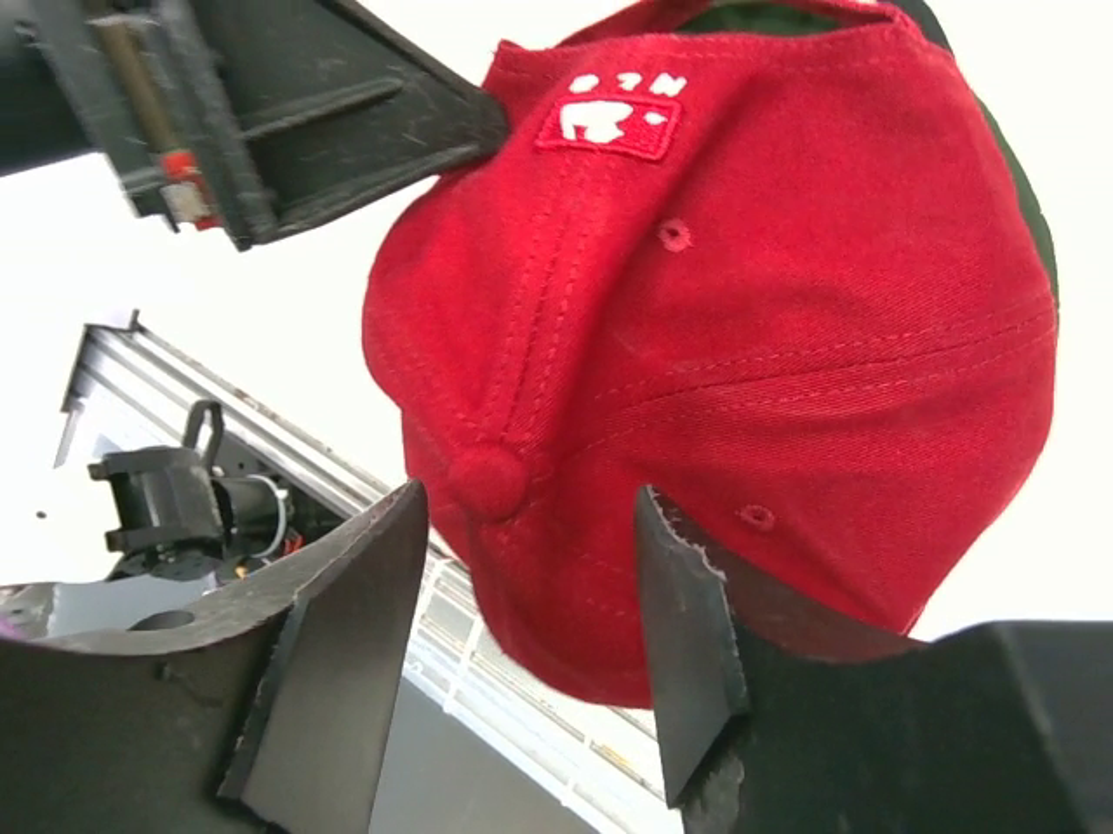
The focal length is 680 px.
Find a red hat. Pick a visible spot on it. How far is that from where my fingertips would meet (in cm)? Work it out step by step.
Where the fingertips would meet: at (528, 503), depth ≈ 14.9 cm
Red hat: at (739, 277), depth ≈ 15.1 cm
Ahead = object depth − fingertip depth = 15.1 − 14.9 = 0.2 cm
Right of the fingertips ≈ 4.7 cm
Down from the fingertips ≈ -5.0 cm
Distance = √(ahead² + right² + down²) = √(0.2² + 4.7² + (-5.0)²) = 6.9 cm
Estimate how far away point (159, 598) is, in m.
0.61
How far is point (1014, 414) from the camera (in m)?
0.15
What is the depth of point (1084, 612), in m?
0.32
